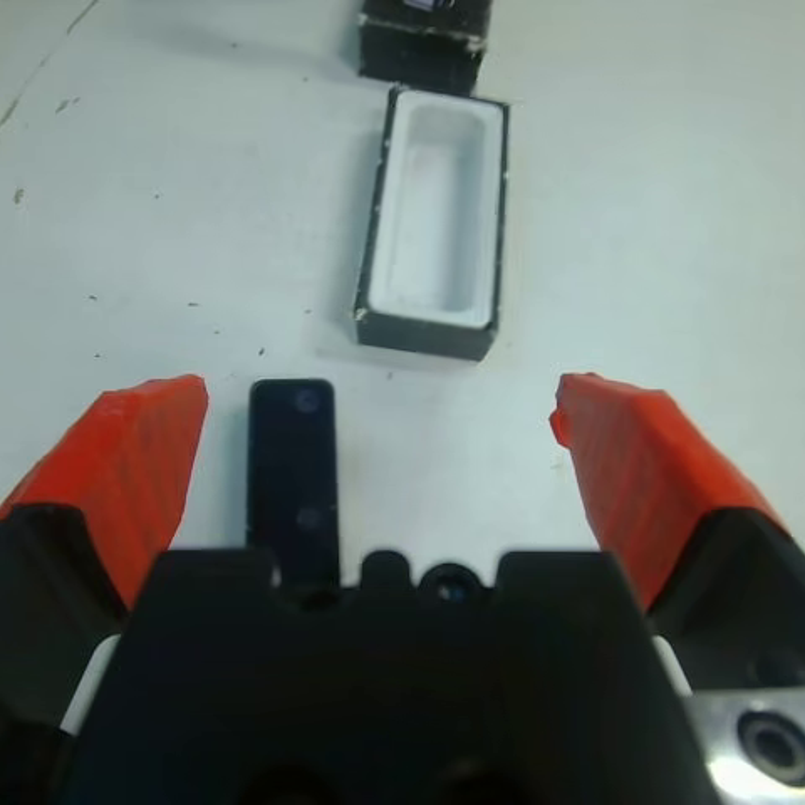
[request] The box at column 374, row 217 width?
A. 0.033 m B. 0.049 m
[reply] B. 0.049 m
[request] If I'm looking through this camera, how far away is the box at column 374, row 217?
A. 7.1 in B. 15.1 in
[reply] A. 7.1 in
